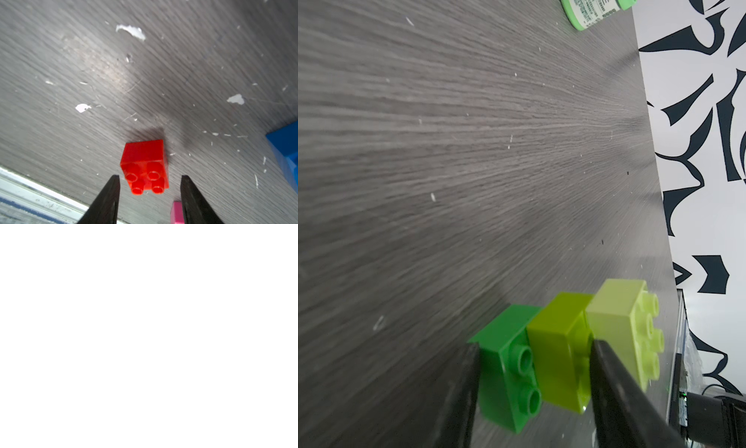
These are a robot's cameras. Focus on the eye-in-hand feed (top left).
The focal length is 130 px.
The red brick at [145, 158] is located 17 millimeters from the end effector's fingertips.
